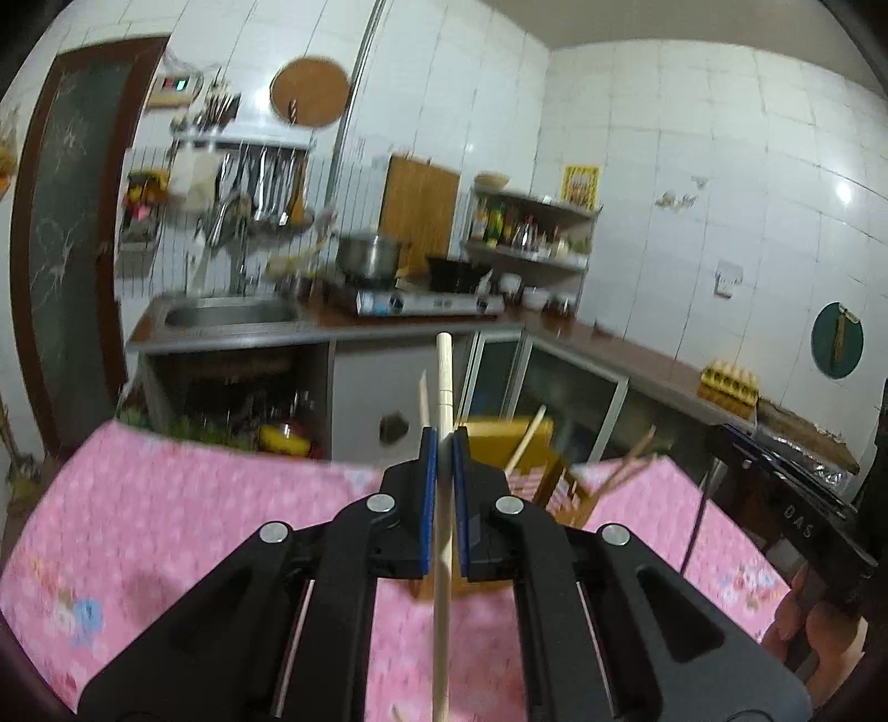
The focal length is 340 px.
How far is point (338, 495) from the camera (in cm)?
38.2
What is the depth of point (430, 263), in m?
1.468
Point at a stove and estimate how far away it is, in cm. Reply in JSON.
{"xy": [408, 299], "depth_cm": 118.9}
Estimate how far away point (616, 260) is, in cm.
170.0
